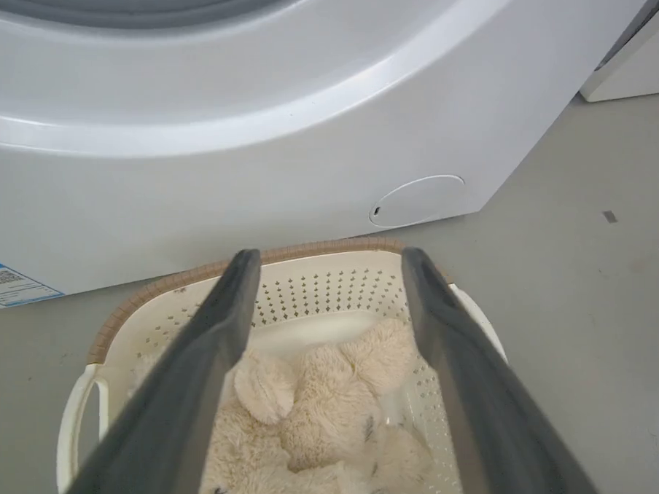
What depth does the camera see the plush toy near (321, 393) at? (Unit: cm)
29 centimetres.
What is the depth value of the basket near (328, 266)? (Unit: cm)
34 centimetres.
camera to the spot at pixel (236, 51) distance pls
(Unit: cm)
22 centimetres.
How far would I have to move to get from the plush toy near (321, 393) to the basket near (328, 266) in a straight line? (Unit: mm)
111 millimetres.
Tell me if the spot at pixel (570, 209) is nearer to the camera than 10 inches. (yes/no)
No.
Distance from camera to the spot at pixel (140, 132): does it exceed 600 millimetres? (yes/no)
No.
